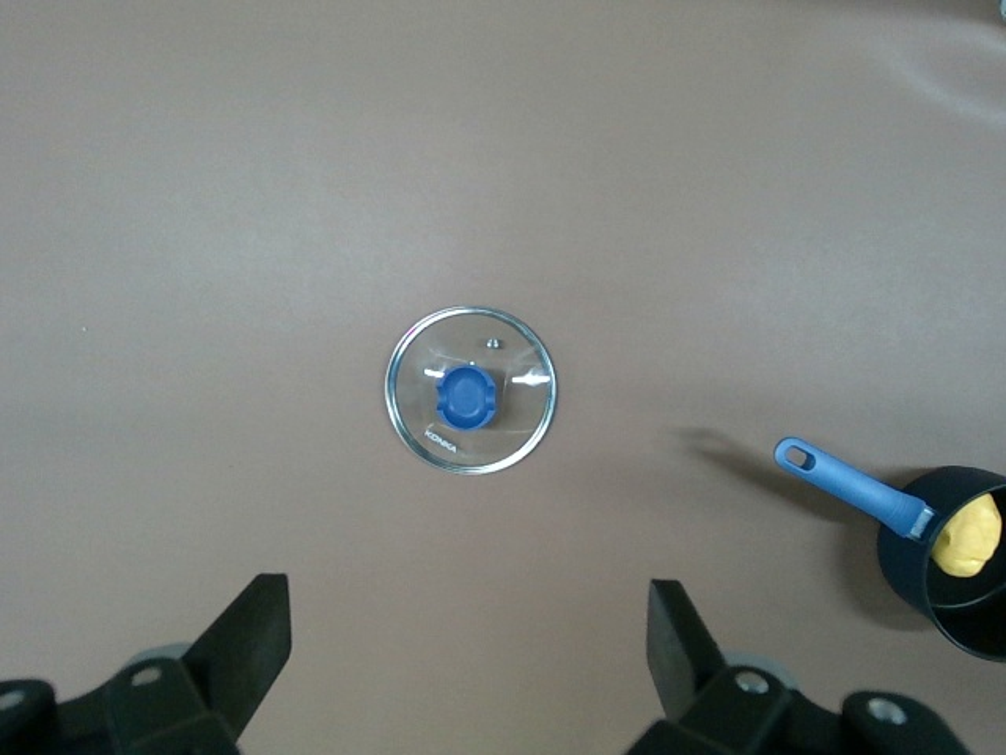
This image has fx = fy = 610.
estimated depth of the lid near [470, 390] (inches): 22
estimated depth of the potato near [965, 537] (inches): 22
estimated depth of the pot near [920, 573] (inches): 22
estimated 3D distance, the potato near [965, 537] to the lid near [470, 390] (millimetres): 482
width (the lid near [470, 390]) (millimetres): 174
